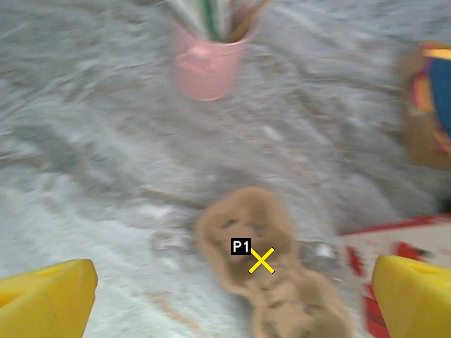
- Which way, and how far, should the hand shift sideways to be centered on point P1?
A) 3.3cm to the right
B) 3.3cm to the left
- A
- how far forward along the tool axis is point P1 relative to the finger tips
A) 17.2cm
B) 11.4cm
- A
